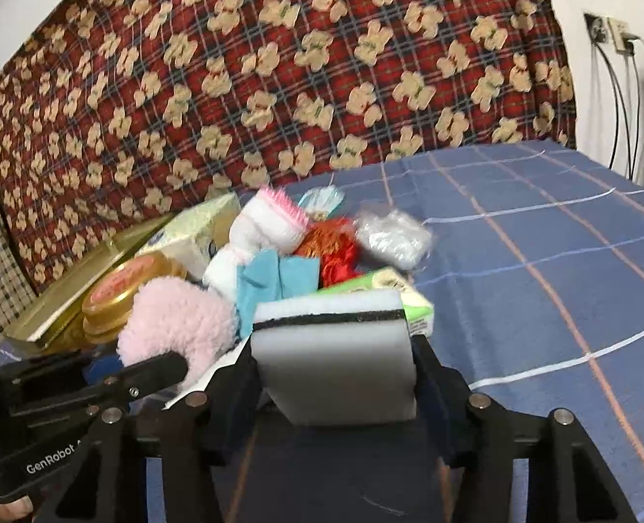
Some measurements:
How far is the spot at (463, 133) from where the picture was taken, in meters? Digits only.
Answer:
0.480
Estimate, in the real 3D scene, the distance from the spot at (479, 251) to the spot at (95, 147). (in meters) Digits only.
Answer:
0.771
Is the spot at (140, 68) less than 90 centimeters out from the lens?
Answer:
yep
